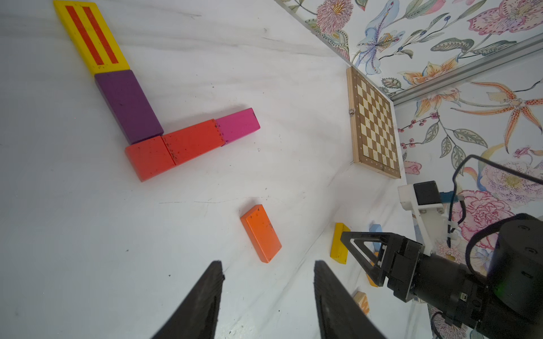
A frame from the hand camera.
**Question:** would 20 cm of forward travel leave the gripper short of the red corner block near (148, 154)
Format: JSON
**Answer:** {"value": false}

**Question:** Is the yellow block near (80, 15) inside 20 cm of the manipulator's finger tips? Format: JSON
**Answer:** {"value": false}

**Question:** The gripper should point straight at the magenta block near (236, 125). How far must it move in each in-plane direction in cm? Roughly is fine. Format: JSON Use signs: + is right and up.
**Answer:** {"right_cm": -4, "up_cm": 2}

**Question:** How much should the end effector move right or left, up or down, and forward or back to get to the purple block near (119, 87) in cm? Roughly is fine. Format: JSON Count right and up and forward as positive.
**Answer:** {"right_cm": -13, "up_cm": 7, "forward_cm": 11}

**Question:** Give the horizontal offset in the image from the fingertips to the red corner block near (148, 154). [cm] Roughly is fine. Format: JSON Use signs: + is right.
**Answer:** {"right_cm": -11}

